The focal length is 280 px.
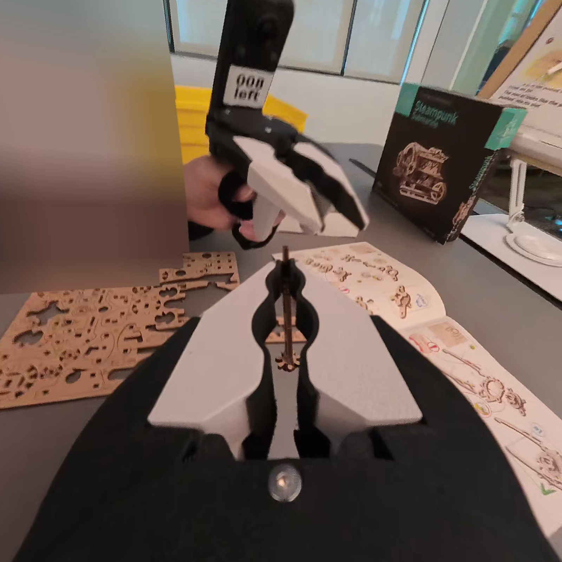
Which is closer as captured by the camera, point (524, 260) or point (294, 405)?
point (294, 405)

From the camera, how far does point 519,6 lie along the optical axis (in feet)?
9.199

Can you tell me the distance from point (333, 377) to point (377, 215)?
433mm

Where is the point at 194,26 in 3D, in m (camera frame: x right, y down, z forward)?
(-0.655, -1.956, 2.237)

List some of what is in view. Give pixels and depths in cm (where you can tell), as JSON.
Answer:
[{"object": "instruction sheet", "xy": [463, 368], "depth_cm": 23.8}, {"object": "small gear", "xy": [288, 366]}]

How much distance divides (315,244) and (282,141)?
160 millimetres

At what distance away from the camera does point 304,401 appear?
2.96 inches

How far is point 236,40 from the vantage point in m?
0.204

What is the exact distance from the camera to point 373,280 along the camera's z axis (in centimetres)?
29.8

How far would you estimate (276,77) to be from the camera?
8.288ft

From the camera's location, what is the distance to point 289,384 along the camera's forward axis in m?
0.213

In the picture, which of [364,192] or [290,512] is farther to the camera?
[364,192]

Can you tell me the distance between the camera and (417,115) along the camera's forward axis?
41.2 centimetres

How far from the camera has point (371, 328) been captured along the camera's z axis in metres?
0.089

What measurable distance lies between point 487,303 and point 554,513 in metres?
0.201

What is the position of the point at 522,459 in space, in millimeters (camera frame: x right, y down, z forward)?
(165, 121, 185)

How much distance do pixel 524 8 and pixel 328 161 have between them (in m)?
4.512

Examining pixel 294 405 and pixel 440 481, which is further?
pixel 294 405
